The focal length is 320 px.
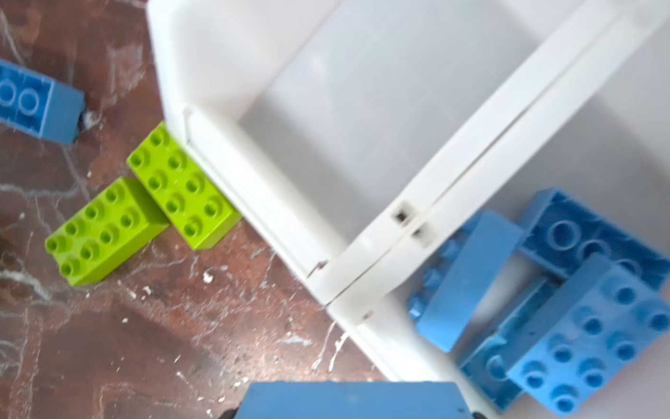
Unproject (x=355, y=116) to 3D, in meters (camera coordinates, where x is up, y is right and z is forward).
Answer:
(0.049, 0.012, 0.189)

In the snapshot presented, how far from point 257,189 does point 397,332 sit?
89 mm

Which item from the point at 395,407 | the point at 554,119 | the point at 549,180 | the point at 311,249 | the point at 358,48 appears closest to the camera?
the point at 395,407

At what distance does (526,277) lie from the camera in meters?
0.170

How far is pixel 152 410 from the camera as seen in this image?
20.7cm

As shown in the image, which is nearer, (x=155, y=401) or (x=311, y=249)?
(x=311, y=249)

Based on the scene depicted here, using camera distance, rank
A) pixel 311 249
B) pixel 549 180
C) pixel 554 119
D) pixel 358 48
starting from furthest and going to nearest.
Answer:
pixel 358 48 > pixel 549 180 > pixel 311 249 > pixel 554 119

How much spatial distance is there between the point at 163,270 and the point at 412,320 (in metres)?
0.158

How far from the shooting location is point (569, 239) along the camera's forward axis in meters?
0.147

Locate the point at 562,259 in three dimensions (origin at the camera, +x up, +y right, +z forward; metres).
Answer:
(-0.023, 0.109, 0.148)

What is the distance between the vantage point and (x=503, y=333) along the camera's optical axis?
161mm

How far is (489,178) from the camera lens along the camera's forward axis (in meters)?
0.103

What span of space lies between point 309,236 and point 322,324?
0.068m

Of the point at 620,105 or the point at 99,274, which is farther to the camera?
the point at 99,274

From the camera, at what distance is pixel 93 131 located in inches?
8.69

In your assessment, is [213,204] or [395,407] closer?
[395,407]

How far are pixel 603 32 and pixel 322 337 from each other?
0.177 m

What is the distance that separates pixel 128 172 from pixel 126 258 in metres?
0.052

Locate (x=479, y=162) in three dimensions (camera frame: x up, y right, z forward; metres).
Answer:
(0.014, 0.047, 0.104)

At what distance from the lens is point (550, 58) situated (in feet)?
0.334

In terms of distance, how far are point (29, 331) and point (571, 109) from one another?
328mm

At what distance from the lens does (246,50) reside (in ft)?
0.542

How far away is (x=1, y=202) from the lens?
231 millimetres
